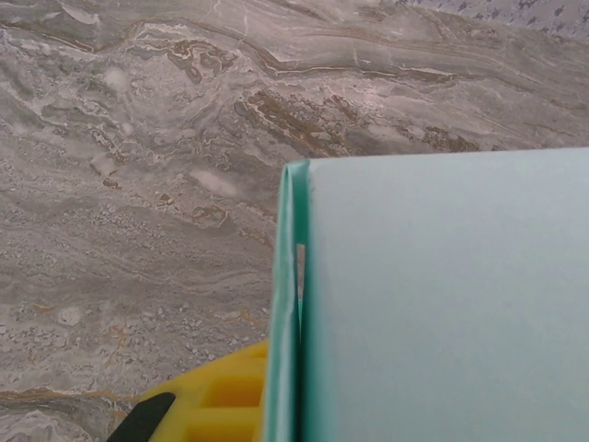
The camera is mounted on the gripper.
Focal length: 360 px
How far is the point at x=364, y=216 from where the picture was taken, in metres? 0.074 metres
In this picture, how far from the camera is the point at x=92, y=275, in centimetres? 20.0 centimetres
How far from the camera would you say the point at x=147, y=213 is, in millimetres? 225 millimetres
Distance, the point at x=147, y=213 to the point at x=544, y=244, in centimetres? 21.2 centimetres
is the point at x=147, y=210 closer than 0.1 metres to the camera no
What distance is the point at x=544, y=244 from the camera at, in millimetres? 66 millimetres
